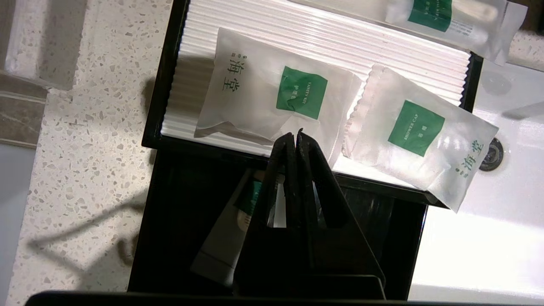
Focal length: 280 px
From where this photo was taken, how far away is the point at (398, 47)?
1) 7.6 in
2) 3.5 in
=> 1) 7.6 in
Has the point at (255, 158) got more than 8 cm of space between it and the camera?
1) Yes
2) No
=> 1) Yes
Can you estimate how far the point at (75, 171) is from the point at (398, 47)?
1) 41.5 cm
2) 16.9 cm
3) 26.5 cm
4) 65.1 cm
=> 3) 26.5 cm
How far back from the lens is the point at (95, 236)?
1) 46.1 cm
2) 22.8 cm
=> 2) 22.8 cm
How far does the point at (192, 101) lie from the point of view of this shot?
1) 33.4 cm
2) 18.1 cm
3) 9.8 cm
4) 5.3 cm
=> 2) 18.1 cm
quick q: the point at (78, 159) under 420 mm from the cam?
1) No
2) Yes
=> 2) Yes
